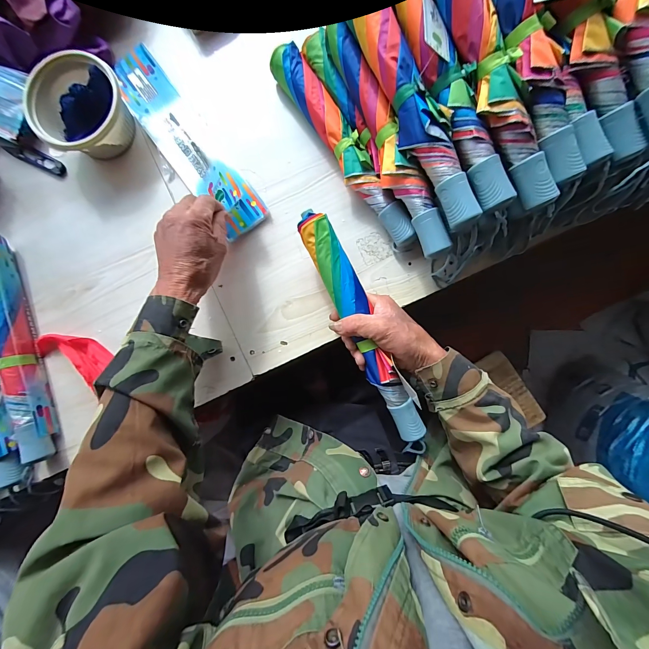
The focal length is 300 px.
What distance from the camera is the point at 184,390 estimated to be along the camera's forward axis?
1.109 ft

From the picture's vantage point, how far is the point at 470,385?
0.381 meters

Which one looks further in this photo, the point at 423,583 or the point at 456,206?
the point at 456,206

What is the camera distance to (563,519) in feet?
0.961

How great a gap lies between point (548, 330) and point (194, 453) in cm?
131.1

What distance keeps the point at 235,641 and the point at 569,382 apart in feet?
4.571

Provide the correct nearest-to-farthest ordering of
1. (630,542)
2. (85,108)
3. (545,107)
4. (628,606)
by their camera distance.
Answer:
(628,606) < (630,542) < (545,107) < (85,108)

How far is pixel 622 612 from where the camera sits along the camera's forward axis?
206 millimetres

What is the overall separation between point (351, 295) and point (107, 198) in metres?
0.432

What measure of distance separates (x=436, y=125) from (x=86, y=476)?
500 millimetres

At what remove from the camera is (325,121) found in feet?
1.387

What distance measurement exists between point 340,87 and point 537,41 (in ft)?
0.766

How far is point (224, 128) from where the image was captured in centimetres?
47.3

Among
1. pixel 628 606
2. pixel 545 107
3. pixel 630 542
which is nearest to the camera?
pixel 628 606

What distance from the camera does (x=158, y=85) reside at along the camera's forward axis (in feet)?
1.567

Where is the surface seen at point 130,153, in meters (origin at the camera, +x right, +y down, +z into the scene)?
(-0.321, -0.282, 0.489)

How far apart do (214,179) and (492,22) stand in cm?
38.3

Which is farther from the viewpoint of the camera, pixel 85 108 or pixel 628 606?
pixel 85 108

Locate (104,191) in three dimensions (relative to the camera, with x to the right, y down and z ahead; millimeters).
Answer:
(-358, -217, 482)

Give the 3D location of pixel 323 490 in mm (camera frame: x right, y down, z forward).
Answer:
(-1, 222, 397)

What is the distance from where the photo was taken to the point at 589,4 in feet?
1.036

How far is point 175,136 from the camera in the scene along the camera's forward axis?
0.465 m

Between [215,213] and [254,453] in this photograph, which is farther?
[254,453]
